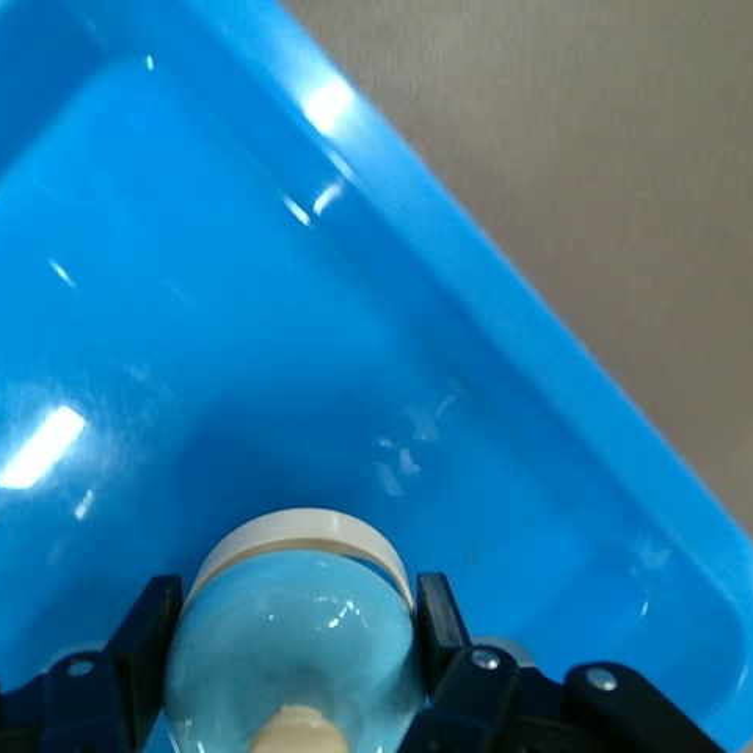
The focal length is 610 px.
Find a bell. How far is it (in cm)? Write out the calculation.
Pixel: (287, 634)
Edges: (176, 630), (414, 630)
Size in the image = 414 − 176 = 238 px
Real size ≈ 5.2 cm
Distance from the camera = focal length × real size ÷ size in the image = 610 × 5.2 ÷ 238 = 13.3 cm
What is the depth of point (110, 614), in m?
0.175
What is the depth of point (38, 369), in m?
0.161
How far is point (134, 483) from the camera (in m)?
0.168
